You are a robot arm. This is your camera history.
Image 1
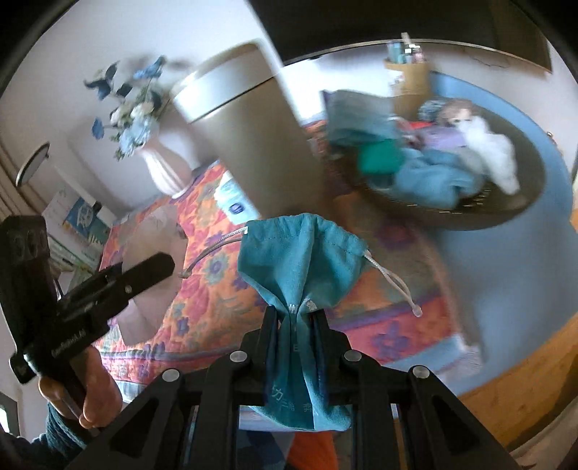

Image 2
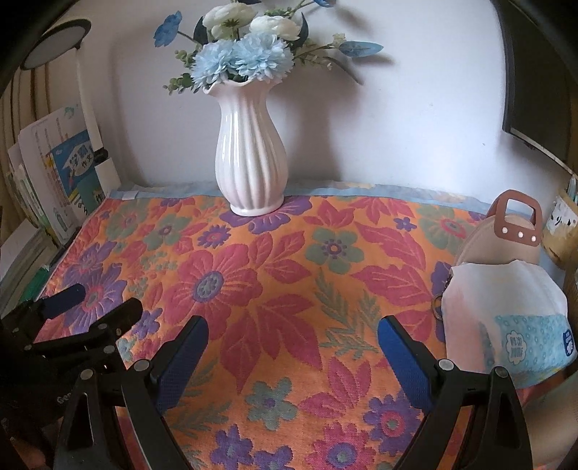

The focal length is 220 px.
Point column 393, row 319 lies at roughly 3.9 inches from the camera.
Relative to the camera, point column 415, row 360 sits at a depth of 2.7 inches.
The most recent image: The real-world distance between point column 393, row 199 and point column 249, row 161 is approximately 8.2 inches.
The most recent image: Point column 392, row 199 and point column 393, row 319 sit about 9.7 inches from each other.
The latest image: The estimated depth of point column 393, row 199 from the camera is 11.6 inches.
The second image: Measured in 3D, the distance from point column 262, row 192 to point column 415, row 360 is 9.5 inches.
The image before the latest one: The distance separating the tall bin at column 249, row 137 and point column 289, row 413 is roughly 6.1 inches.
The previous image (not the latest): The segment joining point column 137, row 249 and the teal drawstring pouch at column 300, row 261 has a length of 4.3 inches.
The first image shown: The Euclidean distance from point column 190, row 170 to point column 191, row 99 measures 18.0 inches.
